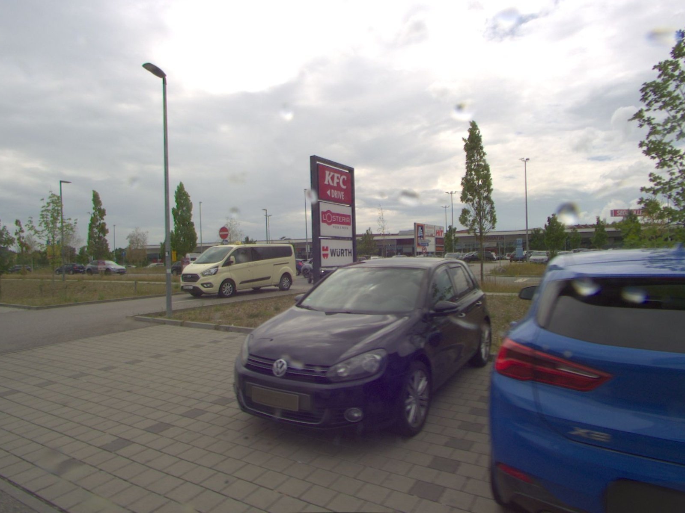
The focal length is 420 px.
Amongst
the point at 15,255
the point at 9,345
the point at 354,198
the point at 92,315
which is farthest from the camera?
the point at 15,255

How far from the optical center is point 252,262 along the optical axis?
16759 mm

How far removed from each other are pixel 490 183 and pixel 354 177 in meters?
6.82

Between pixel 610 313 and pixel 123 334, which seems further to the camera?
pixel 123 334

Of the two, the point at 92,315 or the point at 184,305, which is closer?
the point at 92,315

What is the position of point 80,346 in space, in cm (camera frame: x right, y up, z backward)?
(-461, -153, -735)

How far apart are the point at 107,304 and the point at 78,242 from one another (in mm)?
66553

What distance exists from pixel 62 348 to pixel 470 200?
16.4 m

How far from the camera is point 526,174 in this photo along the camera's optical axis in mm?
42618

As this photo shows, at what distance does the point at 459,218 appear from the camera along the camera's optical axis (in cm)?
1871

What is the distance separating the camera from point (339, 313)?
4.24 m

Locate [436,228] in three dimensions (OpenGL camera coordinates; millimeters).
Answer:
(10452, 3014, -46571)

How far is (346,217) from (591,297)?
1293 cm

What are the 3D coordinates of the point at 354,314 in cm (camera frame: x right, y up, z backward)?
(12, -55, -414)

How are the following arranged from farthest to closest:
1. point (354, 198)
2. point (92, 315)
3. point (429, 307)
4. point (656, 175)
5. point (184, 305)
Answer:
1. point (354, 198)
2. point (184, 305)
3. point (92, 315)
4. point (656, 175)
5. point (429, 307)

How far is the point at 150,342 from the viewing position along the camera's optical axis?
765 centimetres

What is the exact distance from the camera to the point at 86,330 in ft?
29.1

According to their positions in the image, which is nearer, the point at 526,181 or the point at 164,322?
the point at 164,322

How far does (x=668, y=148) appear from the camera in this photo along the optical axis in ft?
27.3

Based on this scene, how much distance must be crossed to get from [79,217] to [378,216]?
28.3m

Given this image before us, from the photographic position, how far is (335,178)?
14177 mm

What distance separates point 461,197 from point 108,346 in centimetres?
1515

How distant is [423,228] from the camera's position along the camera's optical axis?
43.4 metres
